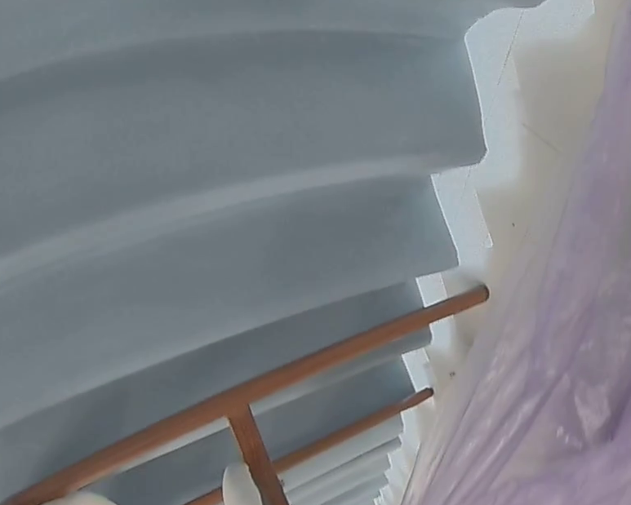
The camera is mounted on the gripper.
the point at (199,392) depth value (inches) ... 24.4
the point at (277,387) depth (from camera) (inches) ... 20.3
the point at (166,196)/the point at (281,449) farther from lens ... point at (281,449)
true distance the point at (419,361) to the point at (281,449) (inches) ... 13.4
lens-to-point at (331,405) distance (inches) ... 33.0
